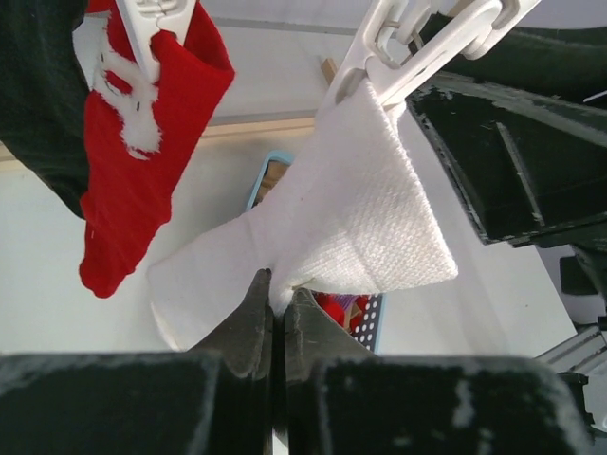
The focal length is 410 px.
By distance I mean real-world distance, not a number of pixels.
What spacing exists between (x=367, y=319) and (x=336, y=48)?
552mm

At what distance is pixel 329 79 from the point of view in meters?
0.762

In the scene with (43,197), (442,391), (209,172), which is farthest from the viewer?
(209,172)

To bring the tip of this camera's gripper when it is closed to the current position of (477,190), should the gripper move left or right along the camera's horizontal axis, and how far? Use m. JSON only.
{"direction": "right", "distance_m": 0.083}

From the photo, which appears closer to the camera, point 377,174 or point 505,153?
point 377,174

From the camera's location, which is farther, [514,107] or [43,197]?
[43,197]

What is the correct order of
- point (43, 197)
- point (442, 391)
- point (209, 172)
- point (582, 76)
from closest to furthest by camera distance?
point (442, 391) < point (582, 76) < point (43, 197) < point (209, 172)

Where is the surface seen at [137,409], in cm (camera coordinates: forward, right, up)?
(3.1, -1.3, -1.4)

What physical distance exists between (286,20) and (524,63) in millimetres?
704

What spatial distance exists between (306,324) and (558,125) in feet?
0.414

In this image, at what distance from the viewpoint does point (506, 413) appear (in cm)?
3.2

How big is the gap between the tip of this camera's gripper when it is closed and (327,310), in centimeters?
33.5

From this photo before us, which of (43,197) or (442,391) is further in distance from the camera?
(43,197)

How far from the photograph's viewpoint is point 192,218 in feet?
1.799

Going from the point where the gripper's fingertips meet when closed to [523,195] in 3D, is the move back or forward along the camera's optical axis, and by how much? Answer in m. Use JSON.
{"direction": "forward", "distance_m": 0.027}

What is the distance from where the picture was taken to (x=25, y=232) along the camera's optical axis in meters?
0.452

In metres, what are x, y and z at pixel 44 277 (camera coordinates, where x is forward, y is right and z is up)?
(0.445, -0.294, -0.056)

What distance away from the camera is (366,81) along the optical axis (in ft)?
0.345

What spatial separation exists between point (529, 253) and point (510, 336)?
0.201 metres

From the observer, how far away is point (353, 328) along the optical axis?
20.92 inches

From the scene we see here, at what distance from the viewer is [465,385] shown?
1.30 inches

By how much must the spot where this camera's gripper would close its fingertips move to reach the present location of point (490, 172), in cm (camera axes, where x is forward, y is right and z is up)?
(2.3, 8.6, 4.1)

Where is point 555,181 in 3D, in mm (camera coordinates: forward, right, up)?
(169, 102, 19)

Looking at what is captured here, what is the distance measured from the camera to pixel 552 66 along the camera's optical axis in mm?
174

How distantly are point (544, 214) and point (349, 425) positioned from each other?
6.86 inches

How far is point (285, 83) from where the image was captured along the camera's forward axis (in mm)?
718

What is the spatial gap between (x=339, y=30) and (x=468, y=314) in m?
0.605
